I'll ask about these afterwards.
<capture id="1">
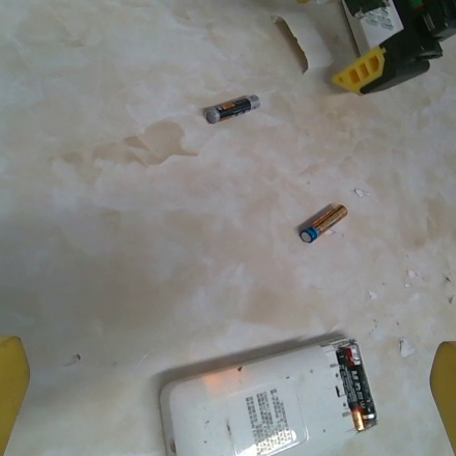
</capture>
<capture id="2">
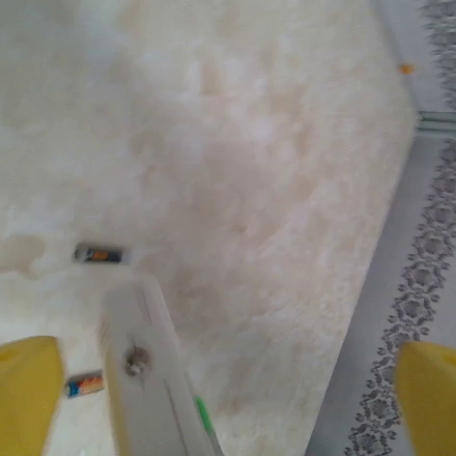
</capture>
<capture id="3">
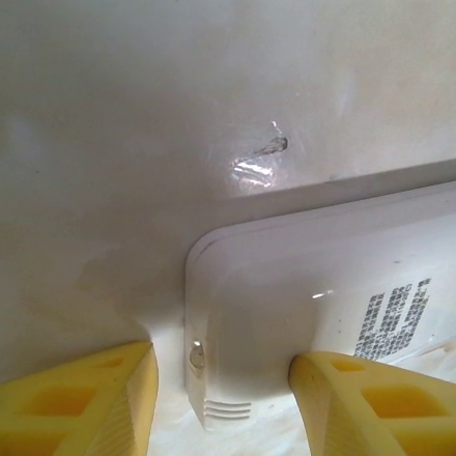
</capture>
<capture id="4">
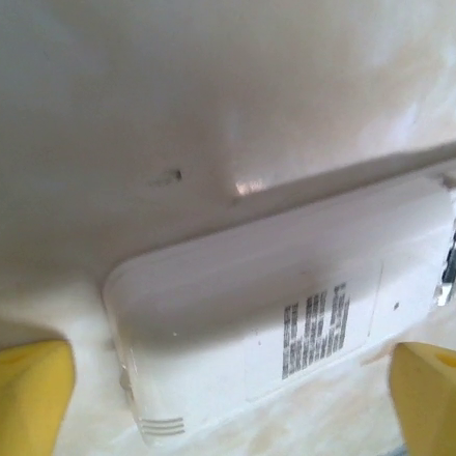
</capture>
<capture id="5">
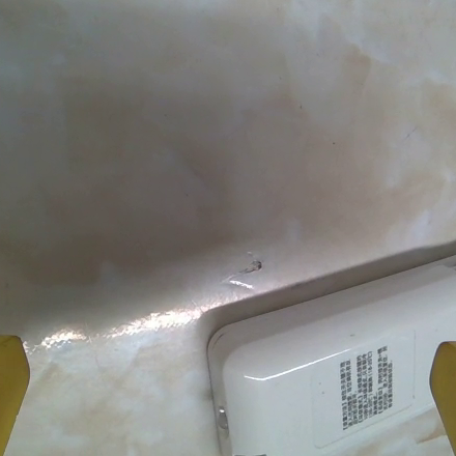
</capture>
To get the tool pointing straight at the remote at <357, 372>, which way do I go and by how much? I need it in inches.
right: 1.6, then down: 1.2

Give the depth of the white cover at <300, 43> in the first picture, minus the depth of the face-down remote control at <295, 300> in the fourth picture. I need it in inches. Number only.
9.8

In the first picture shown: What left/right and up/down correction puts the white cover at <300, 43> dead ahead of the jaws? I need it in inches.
right: 2.4, then up: 1.9

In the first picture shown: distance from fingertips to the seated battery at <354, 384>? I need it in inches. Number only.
6.7

